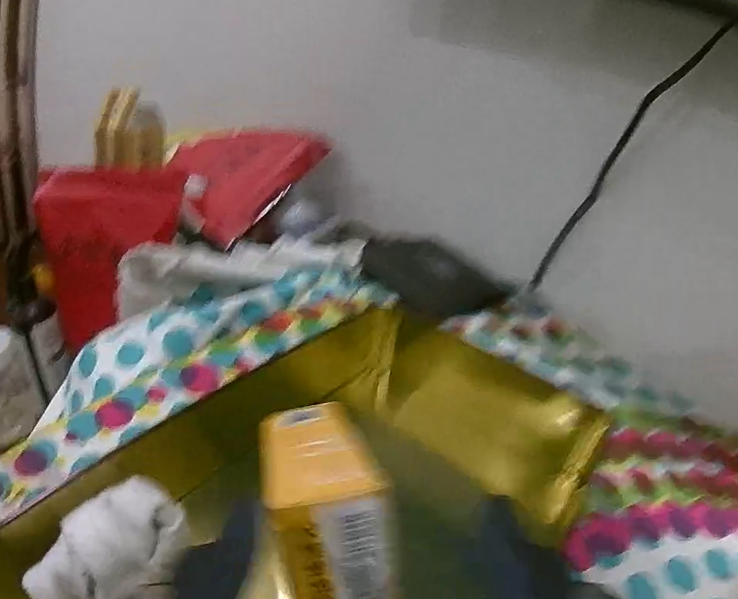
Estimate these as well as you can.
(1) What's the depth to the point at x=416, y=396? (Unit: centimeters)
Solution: 29.2 centimeters
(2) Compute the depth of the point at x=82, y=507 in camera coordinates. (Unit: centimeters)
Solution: 13.9 centimeters
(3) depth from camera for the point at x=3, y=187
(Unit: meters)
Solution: 1.876 meters
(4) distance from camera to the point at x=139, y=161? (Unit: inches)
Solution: 17.2 inches
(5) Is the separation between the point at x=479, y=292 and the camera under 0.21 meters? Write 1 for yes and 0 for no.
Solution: 0
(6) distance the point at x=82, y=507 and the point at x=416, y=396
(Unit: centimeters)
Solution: 20.6 centimeters
